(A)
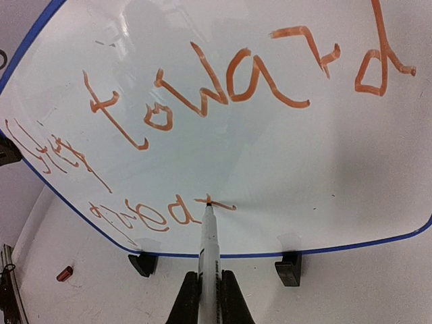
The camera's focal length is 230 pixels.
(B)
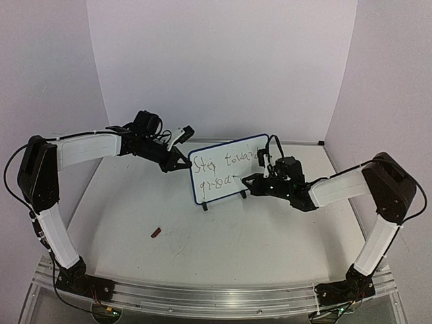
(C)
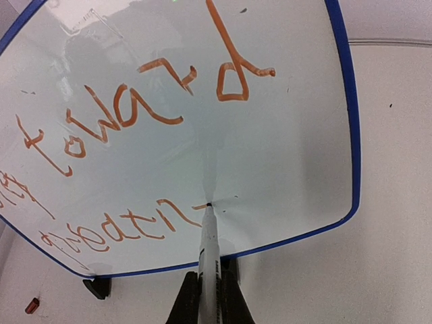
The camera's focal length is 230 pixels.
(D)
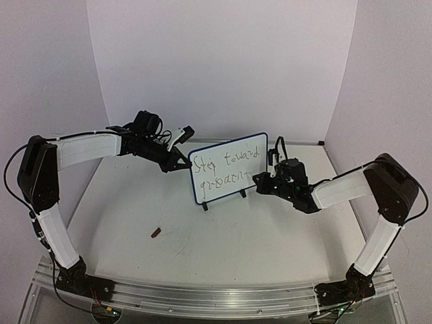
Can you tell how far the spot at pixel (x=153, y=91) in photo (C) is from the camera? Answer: The depth is 9.5 centimeters.
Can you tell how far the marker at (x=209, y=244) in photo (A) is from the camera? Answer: Maybe 10.6 centimeters.
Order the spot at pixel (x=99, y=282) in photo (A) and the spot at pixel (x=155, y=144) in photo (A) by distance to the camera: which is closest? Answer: The nearer one is the spot at pixel (x=155, y=144) in photo (A).
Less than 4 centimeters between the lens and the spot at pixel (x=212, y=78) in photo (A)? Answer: No.
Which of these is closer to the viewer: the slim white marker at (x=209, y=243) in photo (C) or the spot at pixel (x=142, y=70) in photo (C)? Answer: The spot at pixel (x=142, y=70) in photo (C) is closer.
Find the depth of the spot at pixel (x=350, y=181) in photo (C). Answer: About 12.6 centimeters from the camera.
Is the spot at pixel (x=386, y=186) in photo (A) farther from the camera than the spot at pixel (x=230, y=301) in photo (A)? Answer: Yes.
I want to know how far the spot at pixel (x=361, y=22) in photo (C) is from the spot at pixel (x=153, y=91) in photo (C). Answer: Somewhere around 39.9 centimeters.
